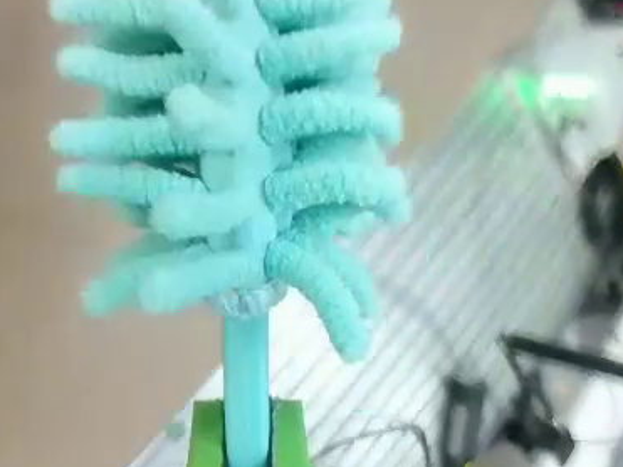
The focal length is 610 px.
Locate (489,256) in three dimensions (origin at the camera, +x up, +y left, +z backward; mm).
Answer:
(-28, -243, -808)

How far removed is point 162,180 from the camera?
9.9cm

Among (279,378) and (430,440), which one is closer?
(279,378)

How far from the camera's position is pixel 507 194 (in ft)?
2.689

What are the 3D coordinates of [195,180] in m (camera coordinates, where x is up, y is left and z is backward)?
(0.009, 0.019, -0.102)

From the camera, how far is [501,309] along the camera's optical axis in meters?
0.834

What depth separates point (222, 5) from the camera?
9.8cm

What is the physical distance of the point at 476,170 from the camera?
0.781 metres

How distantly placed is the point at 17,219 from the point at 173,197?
0.998 feet

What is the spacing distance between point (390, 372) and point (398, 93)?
14.08 inches

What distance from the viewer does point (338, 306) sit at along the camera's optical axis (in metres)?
0.111

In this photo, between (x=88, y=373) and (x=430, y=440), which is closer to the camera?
(x=88, y=373)

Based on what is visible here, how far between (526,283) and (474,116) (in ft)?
0.849

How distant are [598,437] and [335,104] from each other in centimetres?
93.2

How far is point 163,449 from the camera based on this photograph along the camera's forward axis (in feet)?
1.855

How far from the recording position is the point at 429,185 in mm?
738

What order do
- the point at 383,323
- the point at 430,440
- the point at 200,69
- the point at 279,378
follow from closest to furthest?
1. the point at 200,69
2. the point at 279,378
3. the point at 383,323
4. the point at 430,440
